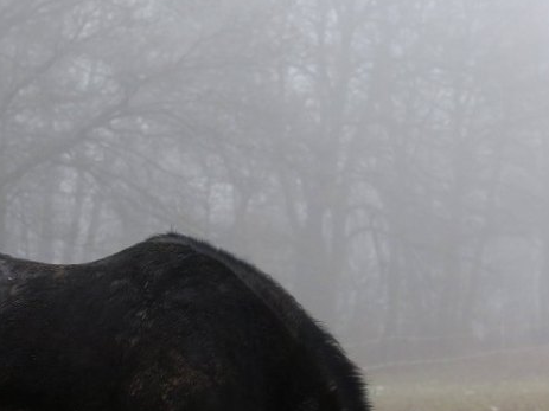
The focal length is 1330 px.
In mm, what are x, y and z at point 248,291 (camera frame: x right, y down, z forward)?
(-148, 493, 7548)

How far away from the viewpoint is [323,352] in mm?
7546

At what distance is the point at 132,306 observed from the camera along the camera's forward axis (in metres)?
7.42

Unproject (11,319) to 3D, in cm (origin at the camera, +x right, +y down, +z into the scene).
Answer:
(-148, 64, 749)

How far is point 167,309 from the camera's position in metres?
7.36

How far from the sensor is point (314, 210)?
150 feet

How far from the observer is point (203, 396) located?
7.18 metres

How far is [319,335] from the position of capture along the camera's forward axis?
762cm

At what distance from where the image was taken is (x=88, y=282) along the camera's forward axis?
7.61 meters

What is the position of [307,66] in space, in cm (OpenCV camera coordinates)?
(119, -493, 4726)

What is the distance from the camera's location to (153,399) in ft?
23.5

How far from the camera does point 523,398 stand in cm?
3164
